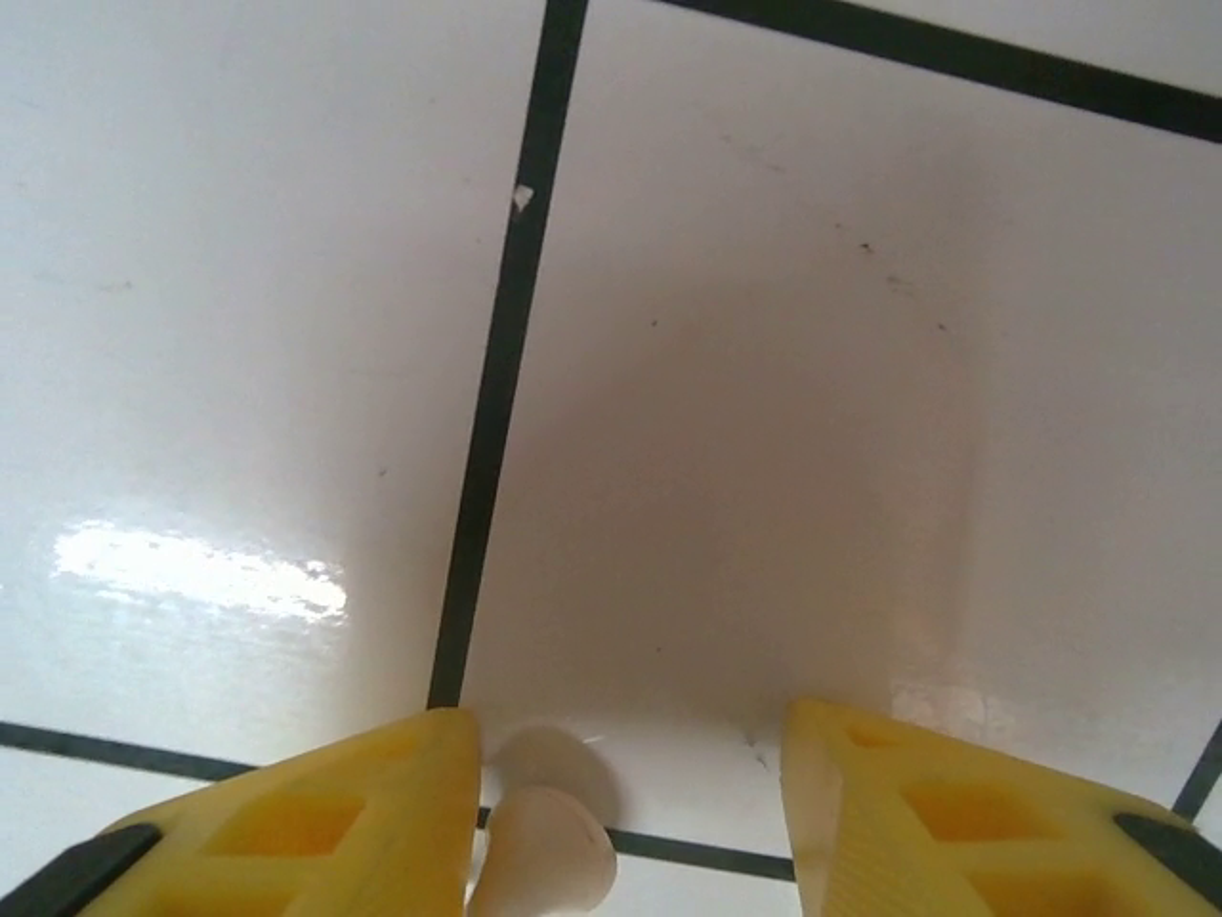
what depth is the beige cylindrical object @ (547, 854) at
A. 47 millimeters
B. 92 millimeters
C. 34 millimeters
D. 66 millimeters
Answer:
B. 92 millimeters
